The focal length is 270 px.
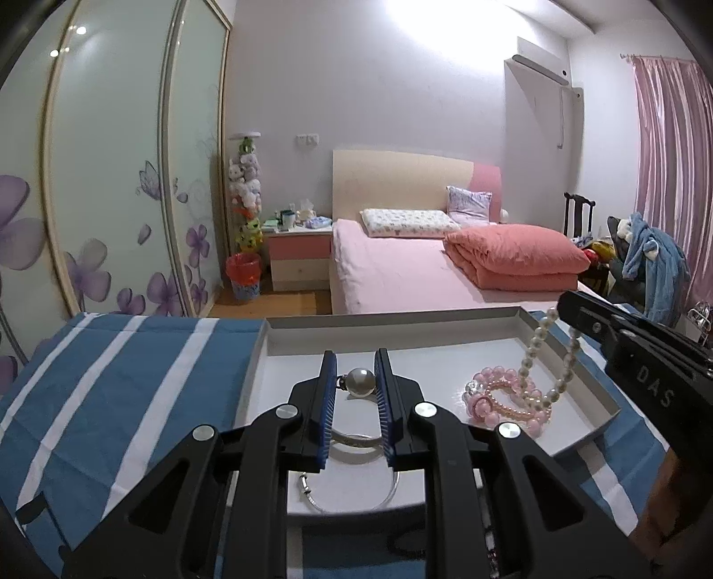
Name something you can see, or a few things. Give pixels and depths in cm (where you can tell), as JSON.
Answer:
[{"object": "white tray", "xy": [392, 322], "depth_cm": 30.5}, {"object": "blue-and-white striped cloth", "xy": [124, 379]}, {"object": "large pearl bead", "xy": [360, 381], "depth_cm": 11.8}, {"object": "silver bangle", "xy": [356, 485]}, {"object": "pink bead bracelet", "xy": [498, 396]}]

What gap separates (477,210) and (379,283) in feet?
4.54

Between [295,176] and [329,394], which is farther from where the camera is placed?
[295,176]

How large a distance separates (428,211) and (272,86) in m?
1.58

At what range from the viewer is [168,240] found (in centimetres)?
119.2

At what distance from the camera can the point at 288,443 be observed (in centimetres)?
6.5

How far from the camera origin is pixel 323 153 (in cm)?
191.1

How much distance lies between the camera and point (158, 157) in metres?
0.98

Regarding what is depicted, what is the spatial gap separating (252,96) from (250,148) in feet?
1.59

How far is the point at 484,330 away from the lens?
317mm

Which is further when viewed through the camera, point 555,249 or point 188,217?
point 188,217

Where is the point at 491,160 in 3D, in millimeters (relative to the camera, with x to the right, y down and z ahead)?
(1206, -1151, 2048)

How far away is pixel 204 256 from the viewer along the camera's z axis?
164.4 centimetres

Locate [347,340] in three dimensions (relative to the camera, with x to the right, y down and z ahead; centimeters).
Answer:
(-0.9, 5.6, 29.7)

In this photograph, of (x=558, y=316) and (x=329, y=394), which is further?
(x=558, y=316)

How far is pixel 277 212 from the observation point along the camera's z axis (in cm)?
205.1

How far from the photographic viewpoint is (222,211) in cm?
189.9

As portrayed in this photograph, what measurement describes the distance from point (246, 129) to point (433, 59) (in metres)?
1.65
